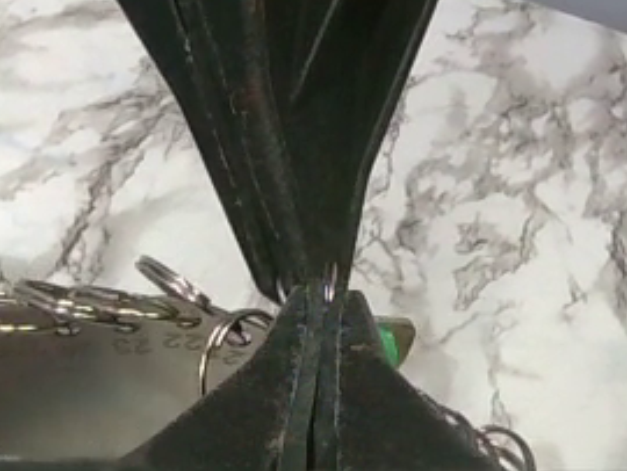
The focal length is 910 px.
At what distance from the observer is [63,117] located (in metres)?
0.539

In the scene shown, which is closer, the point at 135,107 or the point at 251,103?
the point at 251,103

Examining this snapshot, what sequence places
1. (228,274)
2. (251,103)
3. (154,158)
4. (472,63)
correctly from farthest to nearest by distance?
(472,63), (154,158), (228,274), (251,103)

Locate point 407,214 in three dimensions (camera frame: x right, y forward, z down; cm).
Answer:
(5.4, 51.4, -1.2)

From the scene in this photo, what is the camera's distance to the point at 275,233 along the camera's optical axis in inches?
6.34

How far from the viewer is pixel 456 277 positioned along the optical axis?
19.09 inches

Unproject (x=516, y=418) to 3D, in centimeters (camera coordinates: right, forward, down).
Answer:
(9.5, 42.5, 8.6)

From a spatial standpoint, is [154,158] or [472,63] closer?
[154,158]

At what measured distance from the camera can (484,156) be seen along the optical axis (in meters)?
0.558

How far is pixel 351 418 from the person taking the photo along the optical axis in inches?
3.62

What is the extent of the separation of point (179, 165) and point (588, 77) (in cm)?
30.3

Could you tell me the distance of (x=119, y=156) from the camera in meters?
0.520

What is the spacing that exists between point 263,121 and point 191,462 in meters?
0.085

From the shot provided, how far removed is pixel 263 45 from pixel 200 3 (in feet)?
0.041

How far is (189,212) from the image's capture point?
1.628ft

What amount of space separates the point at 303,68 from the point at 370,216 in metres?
0.349

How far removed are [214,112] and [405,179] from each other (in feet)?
1.256

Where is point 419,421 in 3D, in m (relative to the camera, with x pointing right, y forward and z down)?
(0.011, 0.091, 0.018)

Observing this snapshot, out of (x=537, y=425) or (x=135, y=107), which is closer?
(x=537, y=425)

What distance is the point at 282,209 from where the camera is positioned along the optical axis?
159 mm

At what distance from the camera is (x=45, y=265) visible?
0.459 m

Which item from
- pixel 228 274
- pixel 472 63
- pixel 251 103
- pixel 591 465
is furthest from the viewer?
pixel 472 63

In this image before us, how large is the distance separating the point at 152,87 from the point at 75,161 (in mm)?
82
